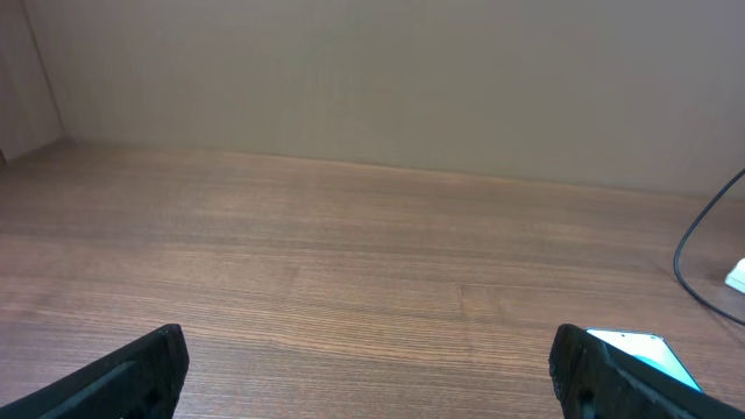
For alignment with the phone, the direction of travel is right.
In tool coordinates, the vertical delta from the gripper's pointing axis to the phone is 17.2 cm down.
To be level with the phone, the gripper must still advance 16.7 cm.
